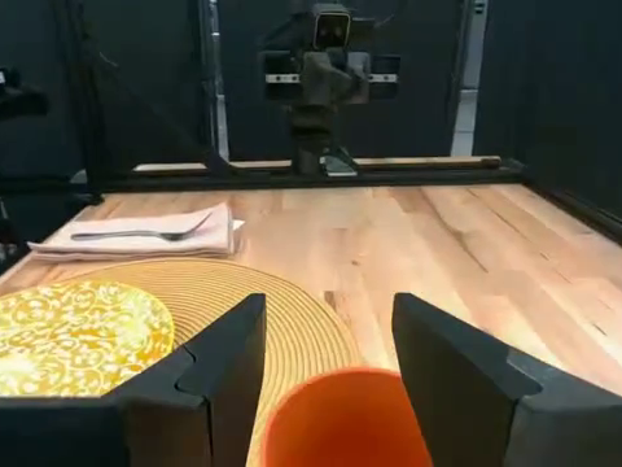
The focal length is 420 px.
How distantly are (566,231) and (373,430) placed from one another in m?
0.487

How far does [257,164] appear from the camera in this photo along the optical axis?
0.847m

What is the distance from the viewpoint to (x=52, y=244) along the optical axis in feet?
1.682

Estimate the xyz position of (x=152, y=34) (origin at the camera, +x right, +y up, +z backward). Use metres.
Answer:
(-0.487, 0.608, -1.257)

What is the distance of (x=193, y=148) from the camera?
0.706 meters

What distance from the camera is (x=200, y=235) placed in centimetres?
51.8

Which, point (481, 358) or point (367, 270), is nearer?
point (481, 358)

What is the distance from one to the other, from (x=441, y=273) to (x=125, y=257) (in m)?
0.368

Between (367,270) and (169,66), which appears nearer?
(367,270)

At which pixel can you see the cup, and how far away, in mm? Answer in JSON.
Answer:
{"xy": [345, 418], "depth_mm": 186}

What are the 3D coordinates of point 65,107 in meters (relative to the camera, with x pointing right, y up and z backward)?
(-0.410, 0.211, -0.677)

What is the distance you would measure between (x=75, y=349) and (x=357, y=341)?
0.231m

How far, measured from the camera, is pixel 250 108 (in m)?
1.354

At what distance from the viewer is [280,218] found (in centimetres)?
60.2

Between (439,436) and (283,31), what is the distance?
0.540m

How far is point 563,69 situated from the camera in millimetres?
972

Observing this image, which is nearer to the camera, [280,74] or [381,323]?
[381,323]

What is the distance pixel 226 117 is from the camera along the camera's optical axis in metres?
1.397
